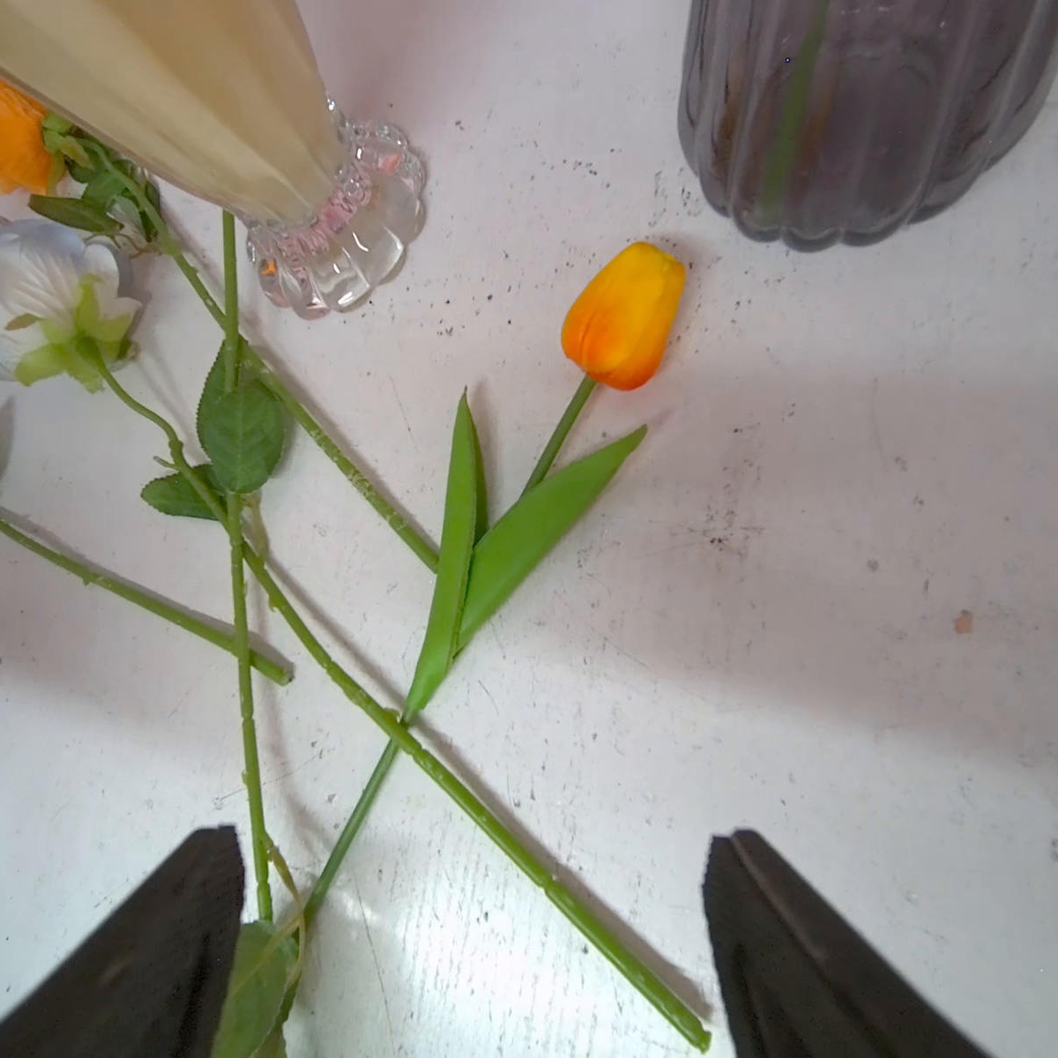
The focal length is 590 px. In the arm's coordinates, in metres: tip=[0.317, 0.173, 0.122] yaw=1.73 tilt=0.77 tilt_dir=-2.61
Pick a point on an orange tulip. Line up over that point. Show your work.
Orange tulip: pixel (624, 316)
Spot straight below the gripper: (600, 772)
Offset right in the picture ≈ 0.018 m
Offset up in the picture ≈ 0.136 m
Picture right, in the arm's axes = (cos(yaw), sin(yaw)) = (cos(1.73), sin(1.73)) = (-0.159, 0.987)
Picture up, in the arm's axes = (-sin(yaw), cos(yaw)) = (-0.987, -0.159)
Move = offset right · picture right + offset up · picture up = 0.018 · (-0.159, 0.987) + 0.136 · (-0.987, -0.159) = (-0.137, -0.004) m
Target = tip + move = (0.317, 0.173) + (-0.137, -0.004) = (0.180, 0.169) m
Length of the move = √((-0.137)² + (-0.004)²) = 0.137 m
Lined up already (within 0.02 m)? 0.137 ≥ 0.02, so no
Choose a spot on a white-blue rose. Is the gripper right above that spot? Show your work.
White-blue rose: pixel (33, 294)
Spot straight below the gripper: (600, 772)
Offset right in the picture ≈ -0.252 m
Offset up in the picture ≈ 0.191 m
Picture right, in the arm's axes = (cos(yaw), sin(yaw)) = (cos(1.73), sin(1.73)) = (-0.159, 0.987)
Picture up, in the arm's axes = (-sin(yaw), cos(yaw)) = (-0.987, -0.159)
Move = offset right · picture right + offset up · picture up = -0.252 · (-0.159, 0.987) + 0.191 · (-0.987, -0.159) = (-0.148, -0.279) m
Target = tip + move = (0.317, 0.173) + (-0.148, -0.279) = (0.169, -0.106) m
Length of the move = √((-0.148)² + (-0.279)²) = 0.316 m
Lined up (within 0.02 m)? 0.316 ≥ 0.02, so no
